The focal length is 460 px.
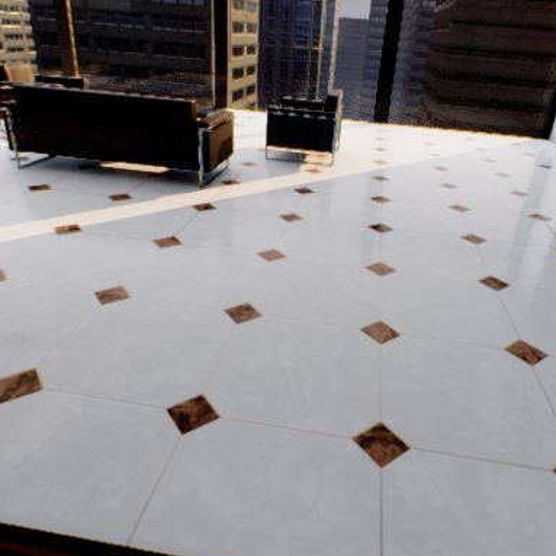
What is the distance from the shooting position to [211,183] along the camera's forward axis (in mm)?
4577

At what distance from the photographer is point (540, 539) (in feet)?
4.91

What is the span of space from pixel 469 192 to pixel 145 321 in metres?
3.73

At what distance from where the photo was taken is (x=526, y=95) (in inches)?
2188

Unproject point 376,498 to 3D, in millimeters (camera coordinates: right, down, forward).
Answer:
(342, 742, 1617)

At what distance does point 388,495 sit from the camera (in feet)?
5.34

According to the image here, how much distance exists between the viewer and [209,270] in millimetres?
2995

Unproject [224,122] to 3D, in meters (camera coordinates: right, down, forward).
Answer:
(-0.51, -1.51, 4.44)

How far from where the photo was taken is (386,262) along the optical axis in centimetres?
321

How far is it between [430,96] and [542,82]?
15.8 meters

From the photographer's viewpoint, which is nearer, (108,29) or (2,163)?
(2,163)

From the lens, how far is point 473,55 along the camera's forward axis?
180 feet

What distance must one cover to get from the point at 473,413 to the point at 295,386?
0.77 metres

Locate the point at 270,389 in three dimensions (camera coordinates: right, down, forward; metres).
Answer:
(-0.02, 0.48, 2.07)

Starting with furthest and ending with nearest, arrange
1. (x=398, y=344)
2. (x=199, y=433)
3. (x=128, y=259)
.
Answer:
(x=128, y=259), (x=398, y=344), (x=199, y=433)

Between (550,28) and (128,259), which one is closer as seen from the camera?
(128,259)

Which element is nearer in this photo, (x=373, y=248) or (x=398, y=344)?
(x=398, y=344)

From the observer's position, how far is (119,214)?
148 inches

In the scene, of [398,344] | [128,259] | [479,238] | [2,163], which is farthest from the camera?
[2,163]

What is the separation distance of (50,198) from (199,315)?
7.43ft

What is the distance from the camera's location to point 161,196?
13.7 feet

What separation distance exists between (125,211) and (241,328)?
6.24ft

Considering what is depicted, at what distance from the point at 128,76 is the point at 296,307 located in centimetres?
7406
